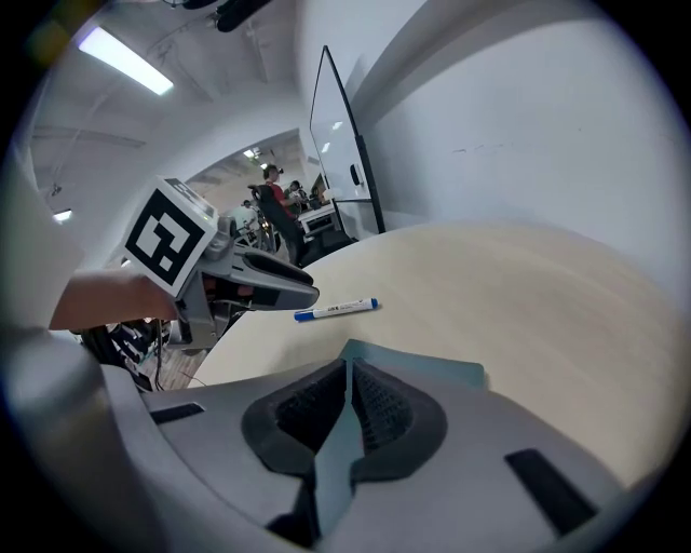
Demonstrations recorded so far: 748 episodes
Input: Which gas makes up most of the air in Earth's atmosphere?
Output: Nitrogen
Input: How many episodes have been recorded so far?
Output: So far, 748 episodes have been recorded.
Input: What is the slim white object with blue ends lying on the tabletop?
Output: A marker pen
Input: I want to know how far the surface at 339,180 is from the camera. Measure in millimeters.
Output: around 1326 millimeters
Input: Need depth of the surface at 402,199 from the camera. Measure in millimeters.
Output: around 1111 millimeters
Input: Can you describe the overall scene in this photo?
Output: A fisheye view looks over a pale wooden tabletop in a white-walled indoor workspace, with a gripper's dark jaws in the foreground. Another grey gripper device carrying a black-and-white patterned cube is held at the left. People and equipment can be seen in the background.
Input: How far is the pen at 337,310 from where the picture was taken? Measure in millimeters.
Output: around 262 millimeters
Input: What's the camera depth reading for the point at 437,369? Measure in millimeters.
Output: around 138 millimeters
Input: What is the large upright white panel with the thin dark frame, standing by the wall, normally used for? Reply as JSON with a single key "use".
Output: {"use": "writing and drawing on with erasable markers"}
